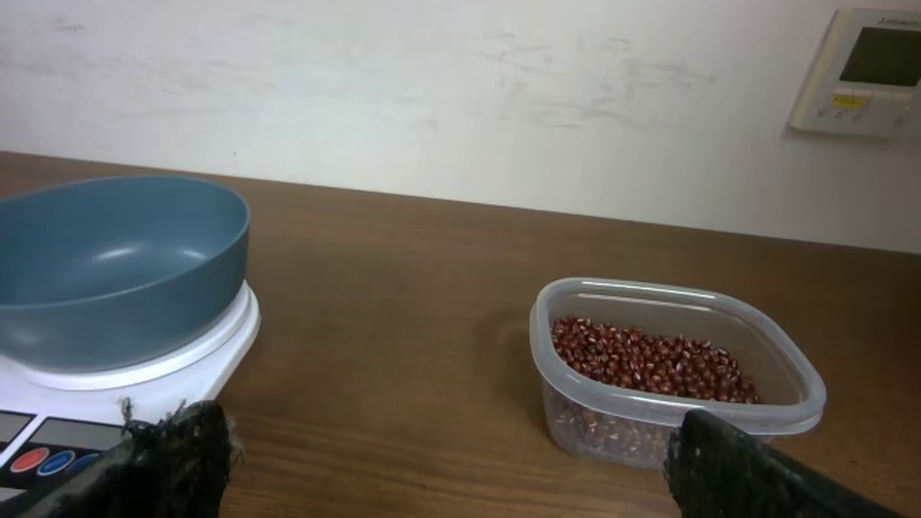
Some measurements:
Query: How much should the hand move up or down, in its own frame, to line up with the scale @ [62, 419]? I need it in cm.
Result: down: 11.9 cm
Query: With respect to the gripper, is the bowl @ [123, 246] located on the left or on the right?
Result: left
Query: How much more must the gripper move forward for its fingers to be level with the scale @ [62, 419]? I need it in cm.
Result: 12.5 cm
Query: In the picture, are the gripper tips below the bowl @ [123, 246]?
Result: yes
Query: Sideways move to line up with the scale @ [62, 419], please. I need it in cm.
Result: left: 22.2 cm
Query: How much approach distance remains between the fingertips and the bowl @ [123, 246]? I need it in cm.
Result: 25.3 cm
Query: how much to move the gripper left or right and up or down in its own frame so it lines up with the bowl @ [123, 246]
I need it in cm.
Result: left: 25.7 cm; down: 6.8 cm
